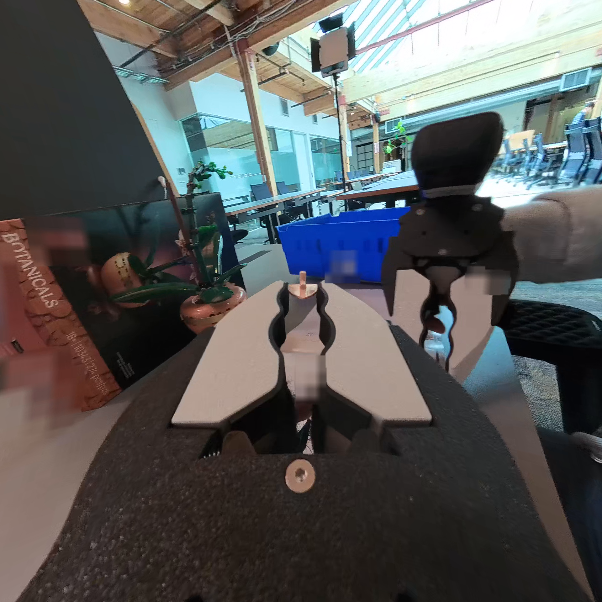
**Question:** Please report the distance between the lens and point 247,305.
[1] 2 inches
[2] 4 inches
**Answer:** 2

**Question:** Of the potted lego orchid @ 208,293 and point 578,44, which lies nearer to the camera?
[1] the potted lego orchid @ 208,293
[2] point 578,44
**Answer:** 1

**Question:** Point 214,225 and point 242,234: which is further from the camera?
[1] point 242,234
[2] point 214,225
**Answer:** 1

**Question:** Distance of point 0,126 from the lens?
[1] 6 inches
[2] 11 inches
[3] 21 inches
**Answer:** 2

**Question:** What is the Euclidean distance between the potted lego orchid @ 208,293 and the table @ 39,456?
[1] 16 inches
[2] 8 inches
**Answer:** 2

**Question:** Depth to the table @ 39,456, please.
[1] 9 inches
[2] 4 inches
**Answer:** 1

